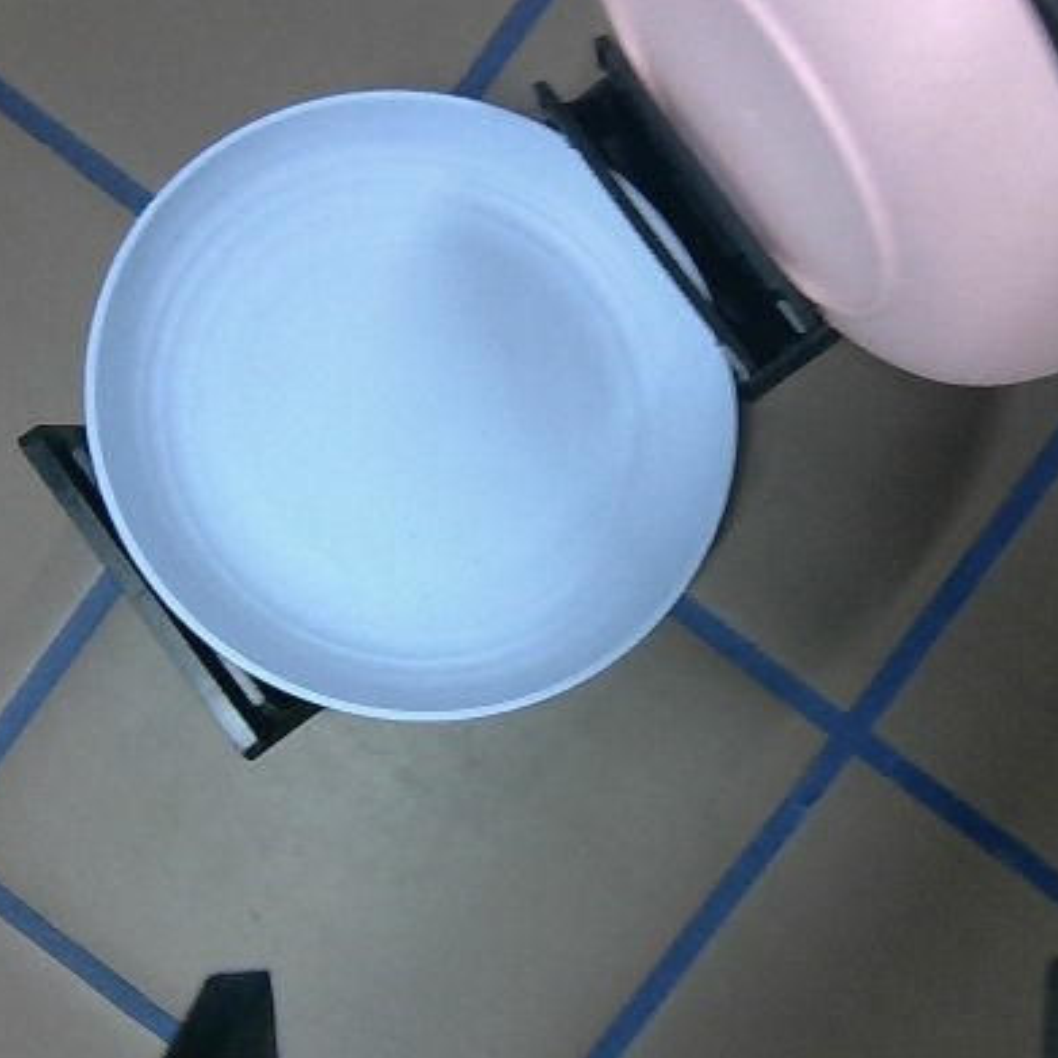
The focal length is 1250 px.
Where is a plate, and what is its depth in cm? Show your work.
Pixel: (412, 415)
Endpoints: (201, 155), (593, 672)
Apparent size = √((593 − 201)² + (672 − 155)²) = 649 px
True size ≈ 18.8 cm
Distance from the camera = focal length × true size / apparent size = 1250 × 18.8 / 649 = 36.2 cm
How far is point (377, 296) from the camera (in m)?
0.387
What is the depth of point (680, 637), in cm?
39.9
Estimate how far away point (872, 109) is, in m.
0.251
